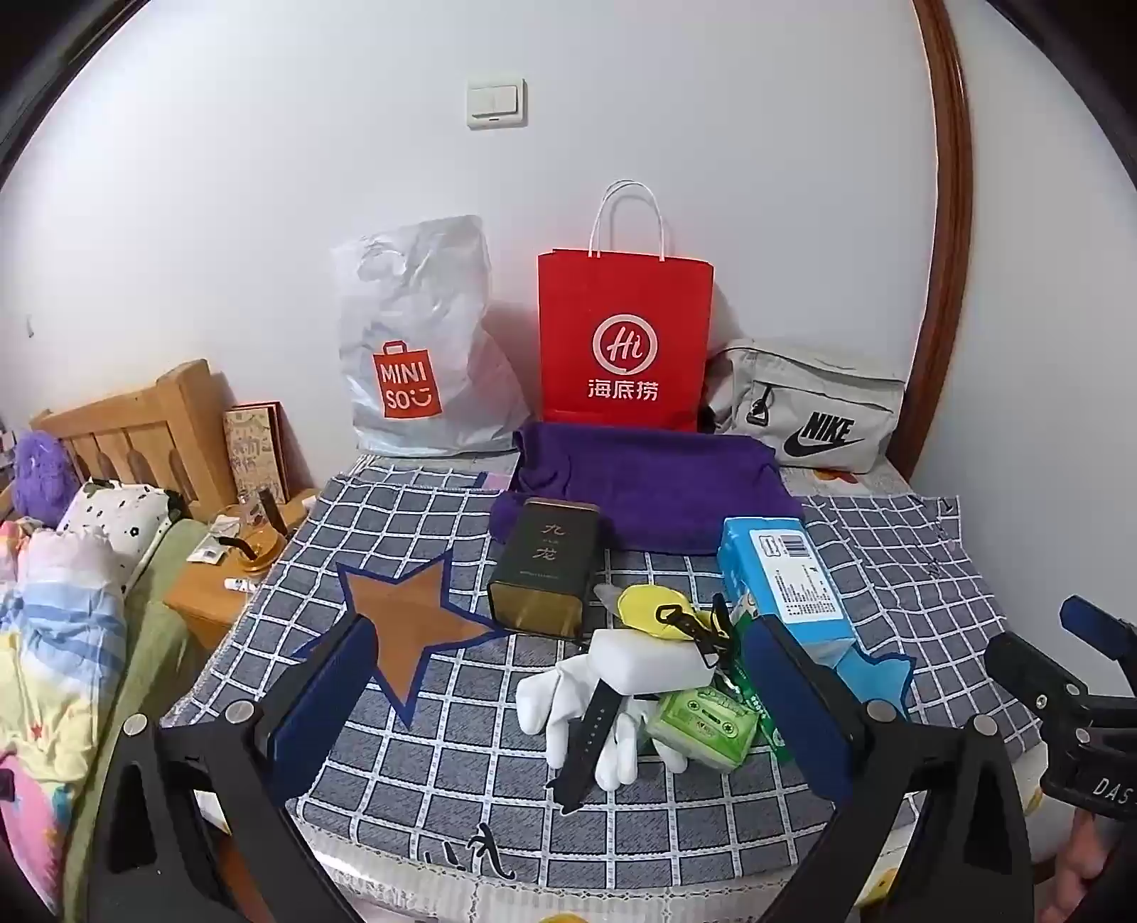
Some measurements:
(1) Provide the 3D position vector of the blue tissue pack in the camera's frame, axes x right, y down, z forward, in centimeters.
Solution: [20.5, 7.4, 35.0]
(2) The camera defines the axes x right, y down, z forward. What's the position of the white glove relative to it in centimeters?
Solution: [4.2, 17.6, 25.5]
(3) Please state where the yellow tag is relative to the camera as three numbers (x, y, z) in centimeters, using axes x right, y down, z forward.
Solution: [6.4, 8.1, 29.8]
